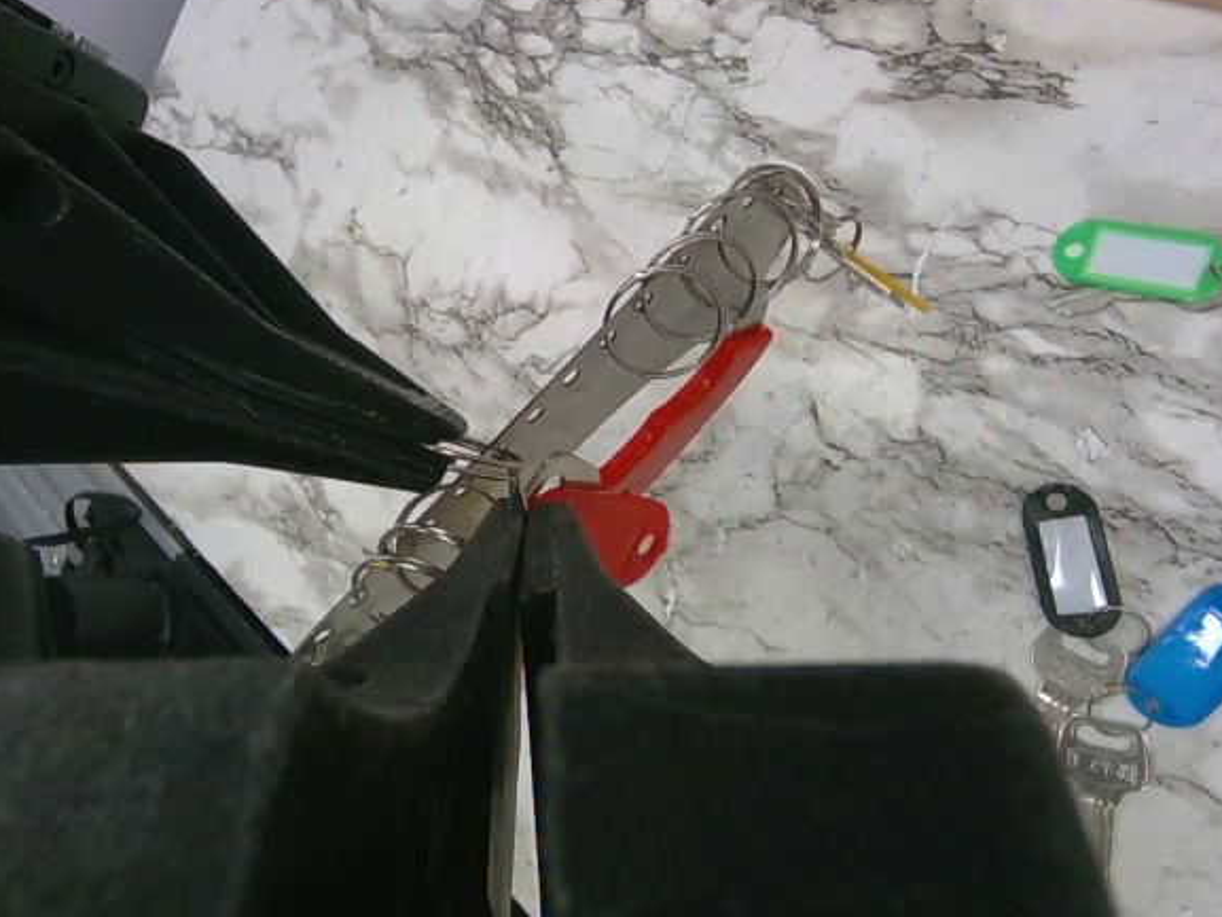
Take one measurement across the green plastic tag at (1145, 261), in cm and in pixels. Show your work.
Actual size ≈ 2.3 cm
Opposite edges: (1142, 295), (1150, 226)
Size in the image = √((1150 - 1142)² + (295 - 226)²) = 69 px
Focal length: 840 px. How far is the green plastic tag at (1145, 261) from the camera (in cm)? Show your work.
Depth = focal length × actual size / size in the image = 840 × 2.3 / 69 = 28.0 cm
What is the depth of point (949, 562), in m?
0.284
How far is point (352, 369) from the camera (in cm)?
13.2
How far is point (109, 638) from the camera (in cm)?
45.1
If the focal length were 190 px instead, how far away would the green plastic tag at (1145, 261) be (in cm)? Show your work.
Depth = focal length × actual size / size in the image = 190 × 2.3 / 69 = 6.3 cm
